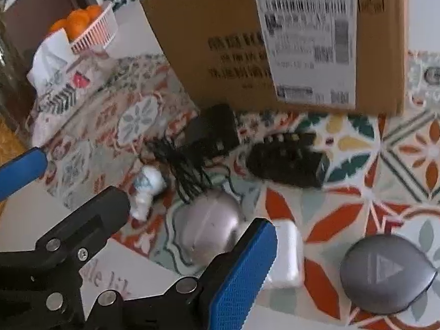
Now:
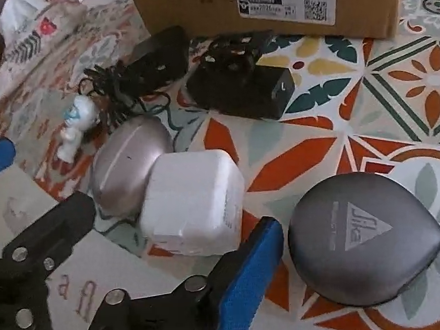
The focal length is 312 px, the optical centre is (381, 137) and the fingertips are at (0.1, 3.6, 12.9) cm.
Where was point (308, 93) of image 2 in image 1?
[340, 168]
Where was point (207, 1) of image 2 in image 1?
[248, 86]
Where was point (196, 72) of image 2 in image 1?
[252, 153]
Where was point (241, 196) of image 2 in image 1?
[302, 247]
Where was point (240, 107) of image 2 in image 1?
[289, 179]
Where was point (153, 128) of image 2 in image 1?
[227, 200]
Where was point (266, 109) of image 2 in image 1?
[311, 182]
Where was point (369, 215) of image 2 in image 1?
[389, 261]
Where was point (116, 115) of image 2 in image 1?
[188, 187]
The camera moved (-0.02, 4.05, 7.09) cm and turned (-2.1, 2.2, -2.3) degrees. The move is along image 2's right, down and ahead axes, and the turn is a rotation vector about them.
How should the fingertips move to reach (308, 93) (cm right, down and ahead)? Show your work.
In image 1: (340, 168)
Lens distortion: small
With the camera's turn undone = (340, 168) rotated by (2.1, -2.2, 2.3) degrees = (327, 155)
Shift in y = 155 - 93 = 62 px
Pixels from centre = 155 - 137 = 18 px
Depth = (focal length * move down - pixels from centre * move ahead) / shift = (312 * 4.05 - 18 * 7.09) / 62 = (1263.6 - 127.62) / 62 = 1135.98 / 62 = 18.3 cm
Right of the camera = (x - centre x) * depth / focal length = (308 - 381) * 18.3 / 312 = -4.3 cm
Down from the camera = (y - centre y) * depth / focal length = (93 - 137) * 18.3 / 312 = -2.6 cm
From the fingertips = (right, down, depth) - fingertips = (-4.3, -2.6, 18.3) - (0.1, 3.6, 12.9) = (-4.4, -6.2, 5.4) cm
Is that point where the fingertips would close? no
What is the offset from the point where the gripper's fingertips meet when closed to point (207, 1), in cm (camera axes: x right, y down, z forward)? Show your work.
In image 1: (248, 86)
Lens distortion: too large to triangulate
Depth by eye ≈ 18.9 cm
Right of the camera ≈ -13.0 cm
Down from the camera ≈ -10.2 cm
From the fingertips = (right, down, depth) - fingertips = (-13.0, -10.2, 18.9) - (0.1, 3.6, 12.9) = (-13.1, -13.8, 6.0) cm
Is that point where the fingertips would close? no
